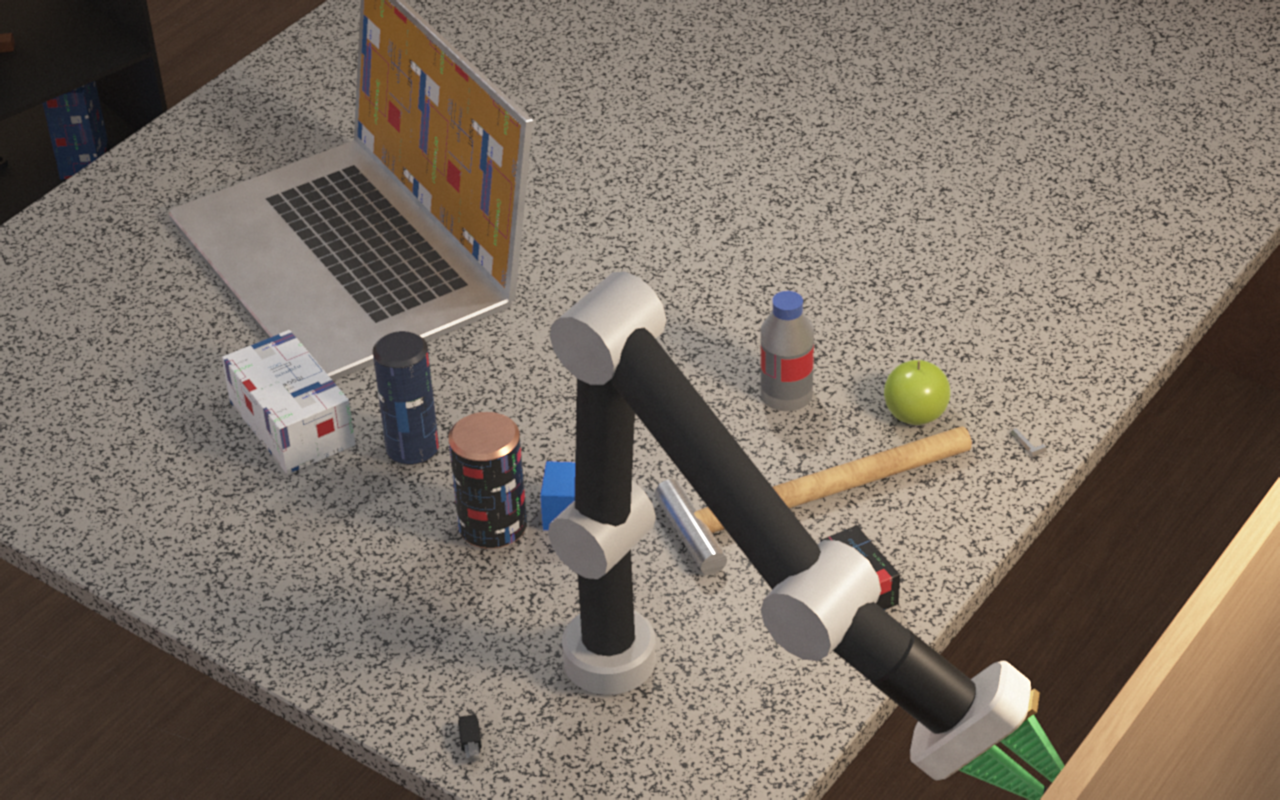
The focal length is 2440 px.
distance camera the hammer at (803,490)
No need to be exact. -> 232 centimetres
In the actual world, the point at (346,95) is how far from the hammer at (803,490)? No need to be exact. -> 88 centimetres
How far away does the can at (406,397) sit from the point where this was shot? No need to be exact. -> 234 centimetres
For the log: distance between the bottle at (787,354) and the plug at (470,737)? No need to be exact. -> 52 centimetres
Compute the depth of the plug at (470,737) in camera coordinates. No need to be exact. -> 212 centimetres
Report the point-to-point distance between the point at (811,512) and the can at (406,397). No need to be exact. -> 40 centimetres
I'd like the distance from the camera to the bottle at (787,354). No need to be exact. -> 239 centimetres
Measure the straight-line distance from the point at (1054,724) to the point at (421,112). No need to be exact. -> 105 centimetres
